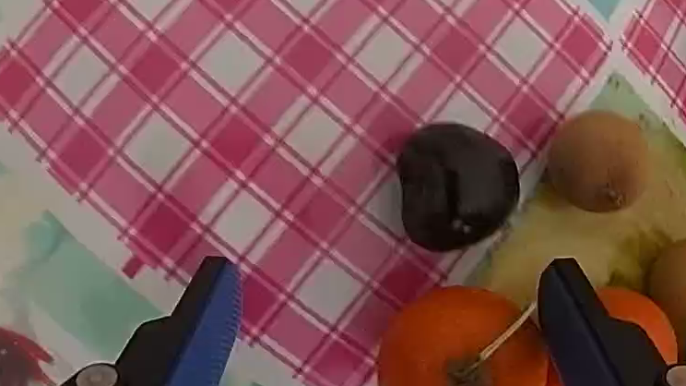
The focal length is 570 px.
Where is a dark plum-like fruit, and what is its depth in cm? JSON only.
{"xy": [455, 186], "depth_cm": 11.9}
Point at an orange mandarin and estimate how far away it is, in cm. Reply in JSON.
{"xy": [463, 367], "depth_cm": 10.4}
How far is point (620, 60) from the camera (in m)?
0.16
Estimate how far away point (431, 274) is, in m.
0.14
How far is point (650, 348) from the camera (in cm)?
8.2
